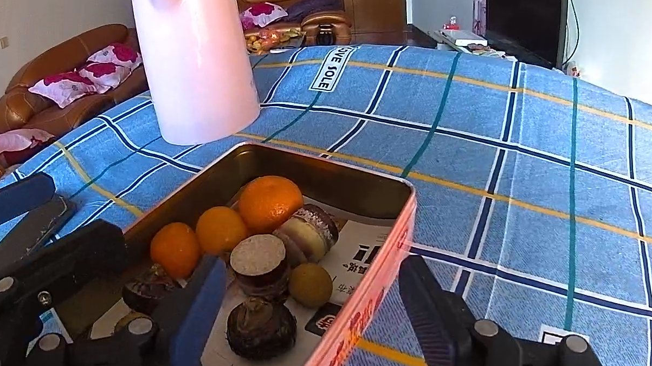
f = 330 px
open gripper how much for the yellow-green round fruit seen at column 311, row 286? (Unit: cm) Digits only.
2.5
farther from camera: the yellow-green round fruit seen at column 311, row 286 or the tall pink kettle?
tall pink kettle
